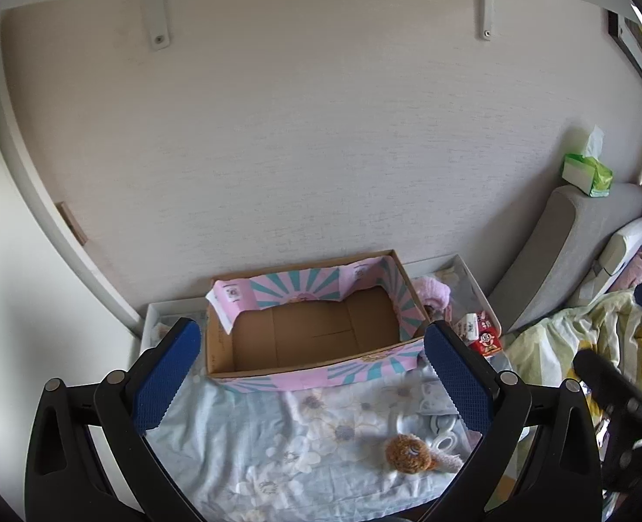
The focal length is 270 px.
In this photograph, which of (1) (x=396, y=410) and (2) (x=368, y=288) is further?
(2) (x=368, y=288)

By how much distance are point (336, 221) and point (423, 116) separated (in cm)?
20.8

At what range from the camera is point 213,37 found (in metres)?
0.187

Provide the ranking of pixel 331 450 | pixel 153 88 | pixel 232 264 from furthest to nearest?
pixel 232 264 → pixel 331 450 → pixel 153 88

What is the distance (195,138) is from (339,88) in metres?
0.181

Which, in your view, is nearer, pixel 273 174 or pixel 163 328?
pixel 273 174

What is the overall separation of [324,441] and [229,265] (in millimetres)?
316

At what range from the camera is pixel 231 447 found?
0.309 meters

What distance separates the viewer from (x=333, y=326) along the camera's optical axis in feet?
1.478

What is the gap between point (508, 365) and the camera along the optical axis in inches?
14.27

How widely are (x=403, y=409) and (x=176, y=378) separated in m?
0.366

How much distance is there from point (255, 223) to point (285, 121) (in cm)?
15.8

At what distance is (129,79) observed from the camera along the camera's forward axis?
0.611 feet

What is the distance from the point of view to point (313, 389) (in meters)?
0.378

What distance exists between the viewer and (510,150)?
0.358 meters

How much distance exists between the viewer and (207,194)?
0.329 metres

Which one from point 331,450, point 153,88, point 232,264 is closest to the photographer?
point 153,88

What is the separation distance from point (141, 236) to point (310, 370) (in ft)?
1.058

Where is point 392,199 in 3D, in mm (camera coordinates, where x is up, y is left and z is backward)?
(97, -113, -406)

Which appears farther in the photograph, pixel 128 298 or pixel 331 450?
pixel 128 298

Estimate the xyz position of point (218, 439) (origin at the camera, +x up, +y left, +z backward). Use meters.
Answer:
(-0.271, 0.151, -0.316)

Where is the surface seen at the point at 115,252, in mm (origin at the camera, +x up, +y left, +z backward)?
(11, 345, -351)

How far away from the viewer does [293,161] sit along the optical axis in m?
0.325
